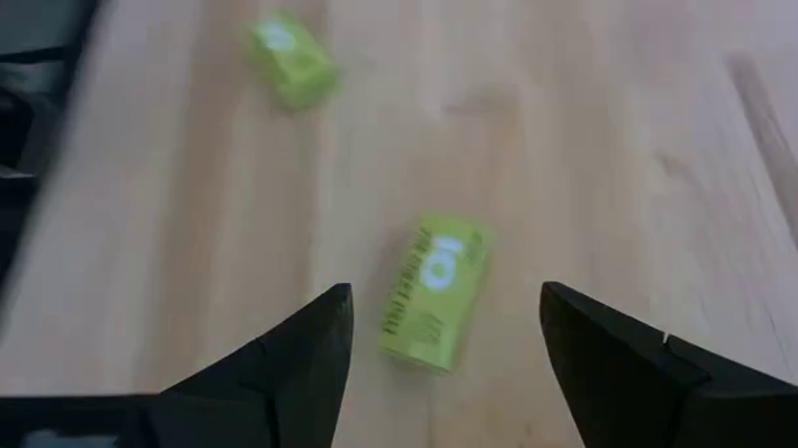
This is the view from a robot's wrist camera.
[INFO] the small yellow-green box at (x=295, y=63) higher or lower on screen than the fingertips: higher
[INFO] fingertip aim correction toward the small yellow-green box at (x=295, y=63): 6.6 centimeters left, 6.1 centimeters up
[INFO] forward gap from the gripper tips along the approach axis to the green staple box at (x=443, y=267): 4.1 centimeters
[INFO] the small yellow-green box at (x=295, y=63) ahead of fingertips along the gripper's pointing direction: 11.5 centimeters
